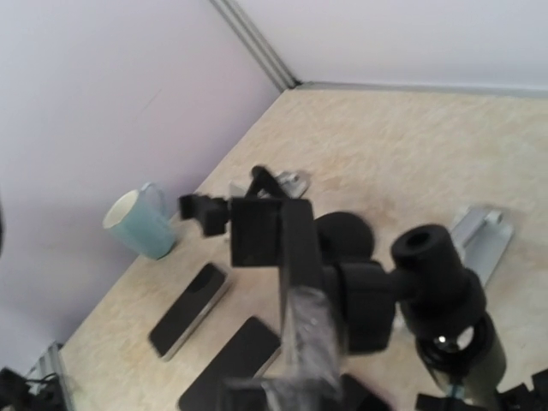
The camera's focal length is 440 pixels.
Of the teal mug at column 140, row 223 and point column 174, row 123, the shallower in depth is the teal mug at column 140, row 223.
Of the two, point column 499, row 90 and point column 299, row 63, the one nearest the camera is point column 499, row 90.
Weighing point column 124, row 29 against point column 390, row 18 for camera distance, the nearer is point column 390, row 18.
The picture puts point column 344, row 210 at a depth of 55 centimetres.
Measured point to point, point column 390, row 18 and the teal mug at column 140, row 223 are 50 centimetres apart.
From point column 299, row 63 to point column 174, row 123 it is 28 centimetres.
Point column 124, row 29 lies at a distance from point column 344, row 210 of about 54 centimetres.
The distance between the lens and point column 67, row 240 is 79 centimetres.
